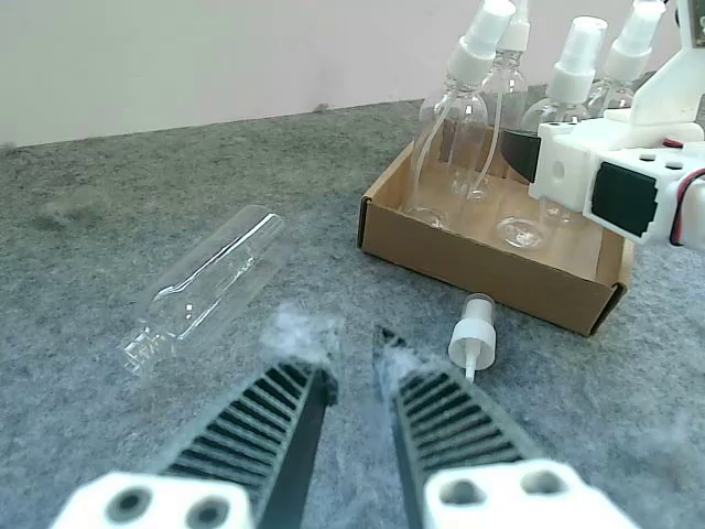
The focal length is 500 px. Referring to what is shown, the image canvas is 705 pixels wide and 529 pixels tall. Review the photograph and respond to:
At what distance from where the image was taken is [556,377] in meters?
0.265

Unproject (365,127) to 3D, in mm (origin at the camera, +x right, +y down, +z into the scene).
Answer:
(12, -127, 470)

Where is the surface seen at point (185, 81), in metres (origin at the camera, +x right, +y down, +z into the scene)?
(-0.139, -0.152, 0.418)

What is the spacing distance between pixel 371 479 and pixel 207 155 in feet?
0.952

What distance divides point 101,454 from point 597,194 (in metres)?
0.245

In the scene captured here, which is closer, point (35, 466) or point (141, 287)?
point (35, 466)

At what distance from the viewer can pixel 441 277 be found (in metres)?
0.308

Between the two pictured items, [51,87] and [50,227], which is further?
[51,87]

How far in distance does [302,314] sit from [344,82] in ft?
0.941

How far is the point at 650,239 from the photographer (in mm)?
206

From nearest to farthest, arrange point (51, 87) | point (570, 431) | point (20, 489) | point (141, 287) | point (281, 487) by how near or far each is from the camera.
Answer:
point (281, 487) → point (20, 489) → point (570, 431) → point (141, 287) → point (51, 87)

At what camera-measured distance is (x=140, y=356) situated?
0.817 ft

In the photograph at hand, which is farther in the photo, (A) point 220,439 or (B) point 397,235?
(B) point 397,235

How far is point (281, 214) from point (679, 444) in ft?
0.873

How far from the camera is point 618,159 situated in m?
0.217

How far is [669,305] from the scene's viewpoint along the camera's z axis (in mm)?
311

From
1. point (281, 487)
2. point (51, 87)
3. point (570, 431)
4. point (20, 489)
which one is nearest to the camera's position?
point (281, 487)

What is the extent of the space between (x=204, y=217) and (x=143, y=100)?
0.144 meters

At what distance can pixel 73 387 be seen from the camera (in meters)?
0.232

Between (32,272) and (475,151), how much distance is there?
27.3cm

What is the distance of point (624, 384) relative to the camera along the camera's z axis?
0.264 m

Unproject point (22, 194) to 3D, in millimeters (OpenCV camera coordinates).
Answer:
(-223, -46, 338)

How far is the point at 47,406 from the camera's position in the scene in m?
0.223
